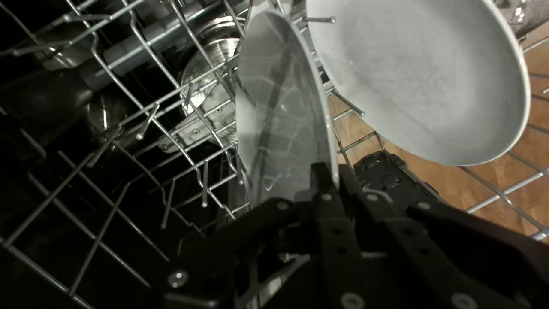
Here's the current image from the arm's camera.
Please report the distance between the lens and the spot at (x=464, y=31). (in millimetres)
184 mm
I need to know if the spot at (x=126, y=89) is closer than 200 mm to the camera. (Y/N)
N
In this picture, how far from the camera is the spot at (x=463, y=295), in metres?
0.070 m
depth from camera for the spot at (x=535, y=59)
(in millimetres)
382 mm
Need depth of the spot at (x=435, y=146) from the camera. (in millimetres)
279 mm
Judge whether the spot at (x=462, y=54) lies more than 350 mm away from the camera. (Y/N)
N
